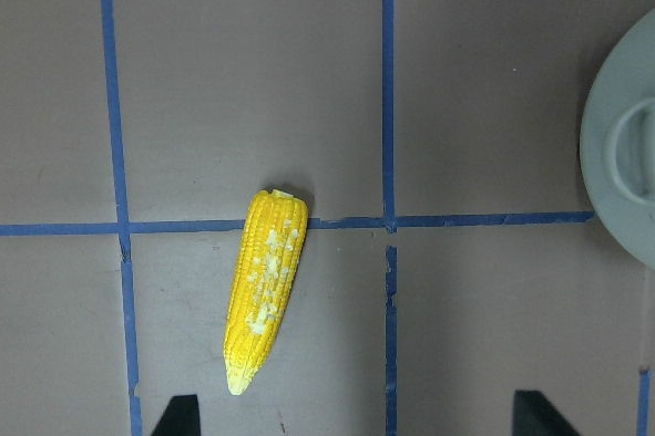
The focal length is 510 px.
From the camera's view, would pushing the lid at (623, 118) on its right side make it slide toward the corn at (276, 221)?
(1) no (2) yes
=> (2)
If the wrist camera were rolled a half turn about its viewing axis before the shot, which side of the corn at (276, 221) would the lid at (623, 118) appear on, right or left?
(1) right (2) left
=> (2)
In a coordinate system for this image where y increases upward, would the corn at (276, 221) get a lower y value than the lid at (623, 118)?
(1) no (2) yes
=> (2)
